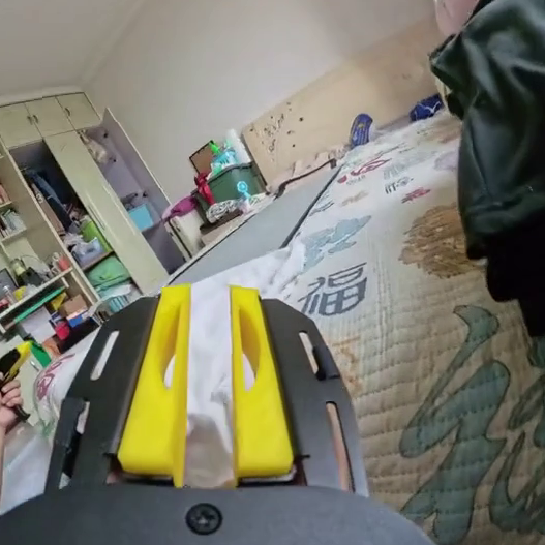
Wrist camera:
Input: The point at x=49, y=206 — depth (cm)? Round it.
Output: The point at x=49, y=206 appears at a camera distance of 422 centimetres.
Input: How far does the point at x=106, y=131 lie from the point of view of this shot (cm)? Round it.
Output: Seen from the camera, the point at x=106, y=131 lies at a depth of 554 centimetres.
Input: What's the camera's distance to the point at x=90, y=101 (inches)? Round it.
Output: Measured from the camera, the point at x=90, y=101 is 208 inches away.
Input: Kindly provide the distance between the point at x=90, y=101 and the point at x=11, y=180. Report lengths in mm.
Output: The actual distance between the point at x=90, y=101 and the point at x=11, y=180 is close to 2802 millimetres.
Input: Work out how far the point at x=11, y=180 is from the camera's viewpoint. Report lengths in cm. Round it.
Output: From the viewpoint of this photo, the point at x=11, y=180 is 380 centimetres away.
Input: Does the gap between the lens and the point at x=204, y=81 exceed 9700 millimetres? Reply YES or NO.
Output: NO
